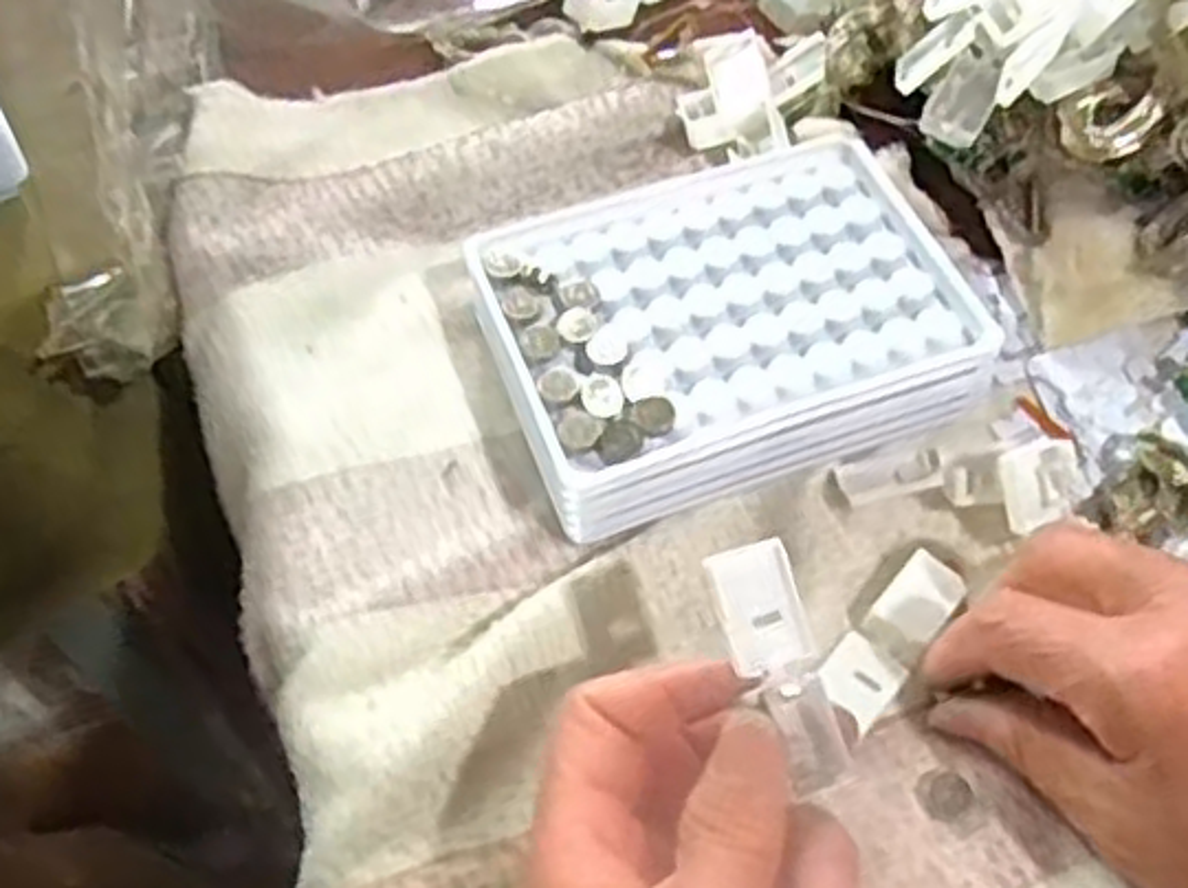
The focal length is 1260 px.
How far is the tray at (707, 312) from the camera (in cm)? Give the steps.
Edge pixels: (510, 403), (951, 258)
Actual size ≈ 13.7 cm
Apparent size = √((951 − 510)² + (403 − 258)²) = 464 px
Distance = focal length × actual size ÷ apparent size = 1260 × 13.7 ÷ 464 = 37.2 cm
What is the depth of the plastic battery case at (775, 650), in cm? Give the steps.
Edge pixels: (741, 547), (816, 792)
Actual size ≈ 5.6 cm
Apparent size = √((816 − 741)² + (792 − 547)²) = 256 px
Distance = focal length × actual size ÷ apparent size = 1260 × 5.6 ÷ 256 = 27.6 cm
